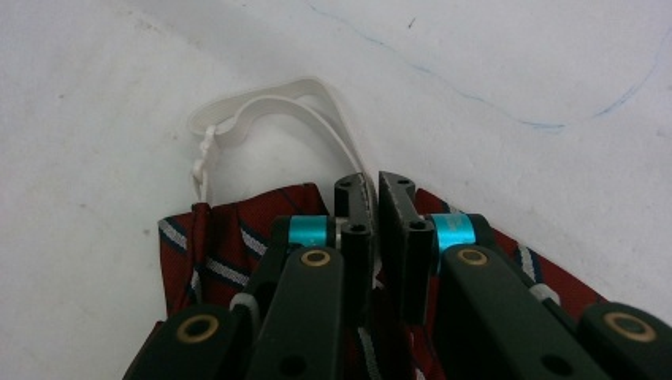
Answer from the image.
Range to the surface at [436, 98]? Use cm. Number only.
11.9
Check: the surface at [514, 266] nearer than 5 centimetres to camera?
no
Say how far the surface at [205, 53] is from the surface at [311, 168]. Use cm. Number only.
6.1
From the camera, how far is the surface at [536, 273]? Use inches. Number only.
3.7
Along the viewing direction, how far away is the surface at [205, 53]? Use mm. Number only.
128
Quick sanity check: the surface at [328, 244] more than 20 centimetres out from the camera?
no
